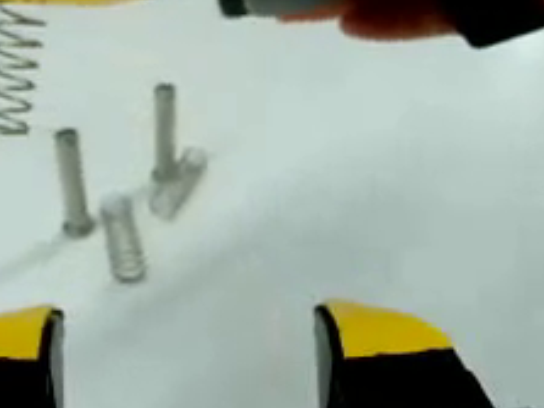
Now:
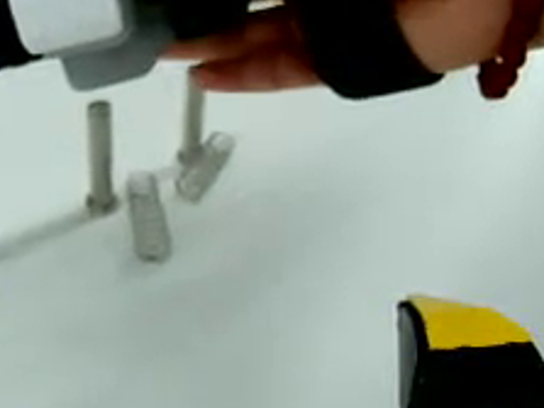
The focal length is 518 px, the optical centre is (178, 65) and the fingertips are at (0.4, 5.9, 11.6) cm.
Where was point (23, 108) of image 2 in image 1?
out of view
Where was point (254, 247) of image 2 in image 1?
[232, 261]
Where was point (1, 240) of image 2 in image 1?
out of view
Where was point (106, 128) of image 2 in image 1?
[75, 155]
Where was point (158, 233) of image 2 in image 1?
[133, 255]
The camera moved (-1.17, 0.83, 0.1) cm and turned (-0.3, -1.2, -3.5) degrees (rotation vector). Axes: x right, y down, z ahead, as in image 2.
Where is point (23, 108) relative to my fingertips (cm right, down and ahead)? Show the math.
Match in image 1: out of view, so can't triangulate
Depth ≈ 34.1 cm
Right of the camera ≈ -10.6 cm
Down from the camera ≈ 2.9 cm
Offset = (right, down, depth) − fingertips = (-10.6, 2.9, 34.1) − (0.4, 5.9, 11.6) = (-11.0, -3.0, 22.5) cm
Between the fingers? no
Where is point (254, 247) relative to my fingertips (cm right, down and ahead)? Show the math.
Match in image 1: (232, 261)
Lens distortion: too large to triangulate
Depth ≈ 23.3 cm
Right of the camera ≈ 3.6 cm
Down from the camera ≈ 8.6 cm
Offset = (right, down, depth) − fingertips = (3.6, 8.6, 23.3) − (0.4, 5.9, 11.6) = (3.2, 2.7, 11.7) cm
Between the fingers? no
